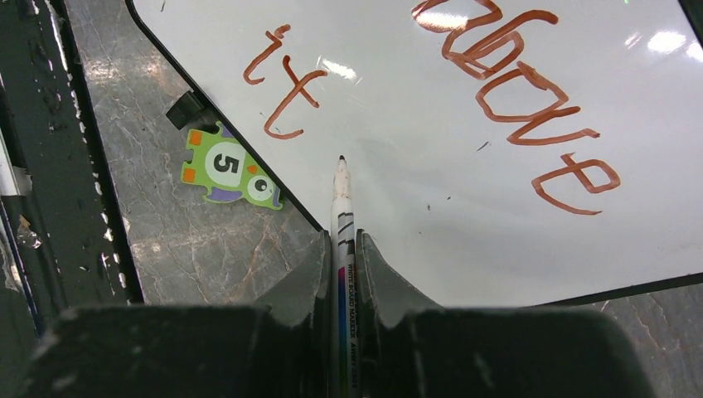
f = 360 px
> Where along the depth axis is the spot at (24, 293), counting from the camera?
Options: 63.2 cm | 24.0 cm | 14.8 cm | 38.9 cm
24.0 cm
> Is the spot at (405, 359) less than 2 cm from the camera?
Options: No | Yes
No
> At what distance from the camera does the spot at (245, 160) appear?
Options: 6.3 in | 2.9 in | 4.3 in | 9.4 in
9.4 in
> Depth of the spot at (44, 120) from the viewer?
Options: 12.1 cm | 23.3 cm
23.3 cm
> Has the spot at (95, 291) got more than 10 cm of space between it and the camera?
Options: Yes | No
Yes
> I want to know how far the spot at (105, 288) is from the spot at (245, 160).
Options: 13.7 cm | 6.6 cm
13.7 cm
